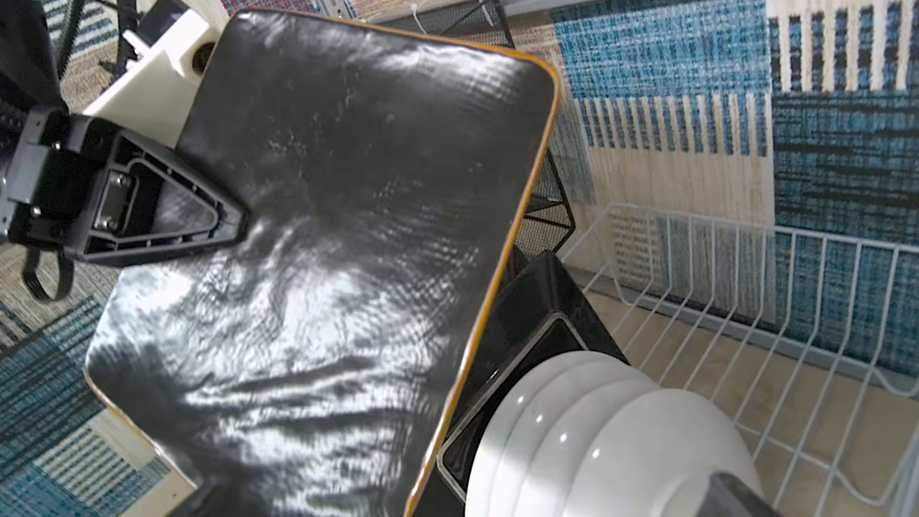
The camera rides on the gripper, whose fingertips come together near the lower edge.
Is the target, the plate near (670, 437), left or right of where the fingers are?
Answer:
right
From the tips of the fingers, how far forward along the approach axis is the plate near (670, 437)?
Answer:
15.3 centimetres
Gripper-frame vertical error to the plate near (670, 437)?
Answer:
15.5 centimetres down
